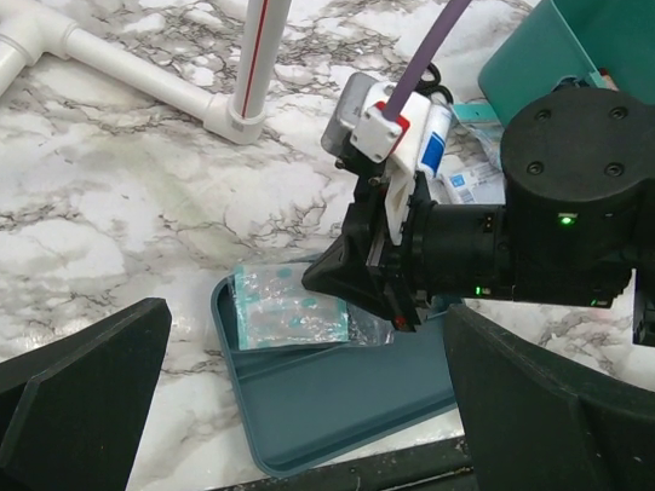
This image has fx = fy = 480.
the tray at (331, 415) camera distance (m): 0.388
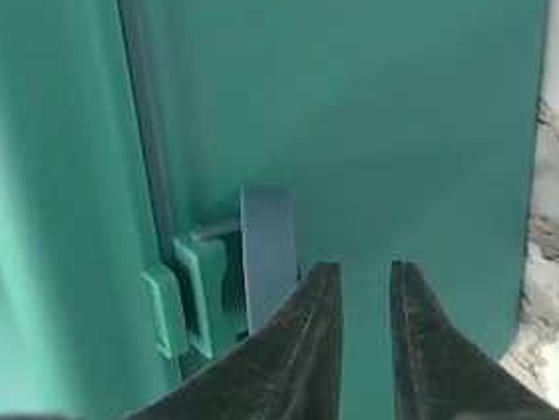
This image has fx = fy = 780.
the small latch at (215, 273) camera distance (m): 0.160
